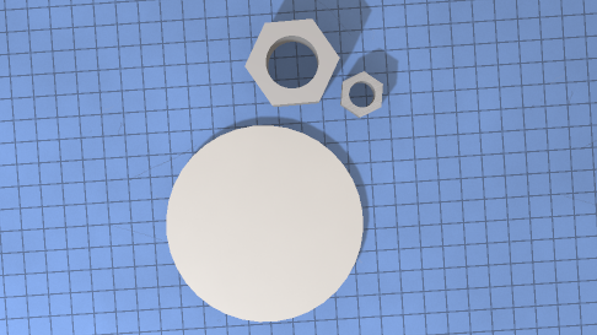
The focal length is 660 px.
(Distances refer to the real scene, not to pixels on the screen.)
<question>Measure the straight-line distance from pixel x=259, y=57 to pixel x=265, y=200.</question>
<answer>About 7.1 cm.</answer>
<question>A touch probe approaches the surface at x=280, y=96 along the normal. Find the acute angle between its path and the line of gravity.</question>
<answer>About 0°.</answer>
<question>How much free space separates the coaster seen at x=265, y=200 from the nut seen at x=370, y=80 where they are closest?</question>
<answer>About 2.1 cm.</answer>
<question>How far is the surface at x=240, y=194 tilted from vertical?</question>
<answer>About 90°.</answer>
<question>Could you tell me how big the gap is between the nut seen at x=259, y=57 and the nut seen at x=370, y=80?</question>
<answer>About 0.6 cm.</answer>
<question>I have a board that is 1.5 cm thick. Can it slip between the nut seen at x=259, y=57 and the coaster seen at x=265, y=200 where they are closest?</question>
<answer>No.</answer>
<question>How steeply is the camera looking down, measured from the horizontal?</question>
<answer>About 87°.</answer>
